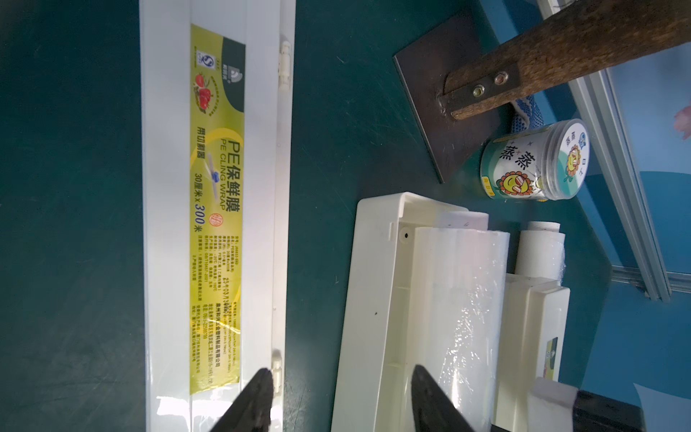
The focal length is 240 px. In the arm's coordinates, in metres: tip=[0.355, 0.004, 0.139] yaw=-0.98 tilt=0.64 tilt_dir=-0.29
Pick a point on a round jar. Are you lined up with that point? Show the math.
Round jar: pixel (534, 160)
Going straight down, the gripper lands at: (275, 297)
Error right in the image ≈ 0.282 m
Error up in the image ≈ 0.114 m
Image right, in the arm's axes = (cos(yaw), sin(yaw)) = (cos(-0.98), sin(-0.98)) = (0.557, -0.830)
Image up, in the arm's axes = (-sin(yaw), cos(yaw)) = (0.830, 0.557)
Move = error right * image right + error up * image up = 0.282 * (0.557, -0.830) + 0.114 * (0.830, 0.557) = (0.252, -0.171) m
Target = tip + move = (0.355, 0.004) + (0.252, -0.171) = (0.607, -0.167) m
Distance to move = sqrt(0.252^2 + (-0.171)^2) = 0.305 m
Lined up (within 0.02 m)? 0.305 >= 0.02, so no
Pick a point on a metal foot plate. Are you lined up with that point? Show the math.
Metal foot plate: pixel (430, 94)
Going straight down, the gripper lands at: (275, 297)
Error right in the image ≈ 0.179 m
Error up in the image ≈ 0.182 m
Image right, in the arm's axes = (cos(yaw), sin(yaw)) = (cos(-0.98), sin(-0.98)) = (0.557, -0.830)
Image up, in the arm's axes = (-sin(yaw), cos(yaw)) = (0.830, 0.557)
Move = error right * image right + error up * image up = 0.179 * (0.557, -0.830) + 0.182 * (0.830, 0.557) = (0.251, -0.047) m
Target = tip + move = (0.355, 0.004) + (0.251, -0.047) = (0.606, -0.043) m
Distance to move = sqrt(0.251^2 + (-0.047)^2) = 0.255 m
Lined up (within 0.02 m)? 0.255 >= 0.02, so no
